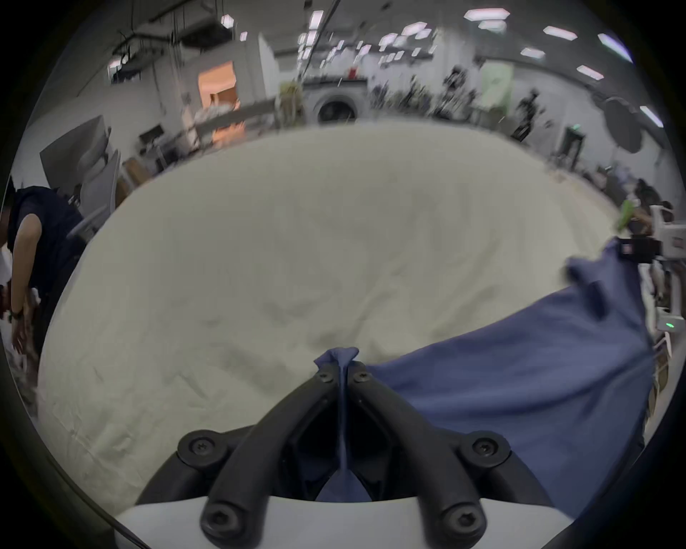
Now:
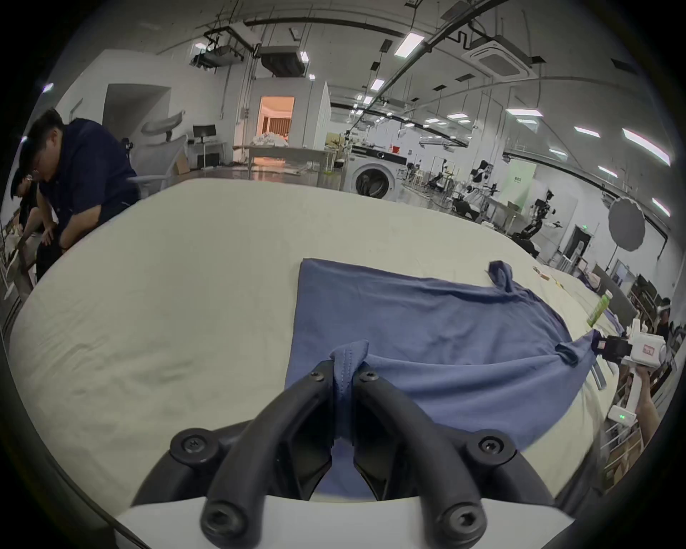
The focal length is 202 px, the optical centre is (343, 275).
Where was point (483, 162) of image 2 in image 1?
[455, 68]
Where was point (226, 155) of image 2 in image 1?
[183, 146]
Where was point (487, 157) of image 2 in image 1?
[458, 63]
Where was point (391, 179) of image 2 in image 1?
[356, 107]
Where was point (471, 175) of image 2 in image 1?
[445, 84]
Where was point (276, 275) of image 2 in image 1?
[195, 272]
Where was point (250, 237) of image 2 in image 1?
[175, 230]
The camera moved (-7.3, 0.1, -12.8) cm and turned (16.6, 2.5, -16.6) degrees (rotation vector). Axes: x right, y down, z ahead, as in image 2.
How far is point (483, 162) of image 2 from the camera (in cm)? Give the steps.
In image 1: (455, 68)
Lens distortion: too large to triangulate
Depth by eye ≈ 363.9 cm
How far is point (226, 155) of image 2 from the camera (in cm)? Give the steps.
In image 1: (183, 146)
Lens distortion: too large to triangulate
Depth by eye ≈ 473.9 cm
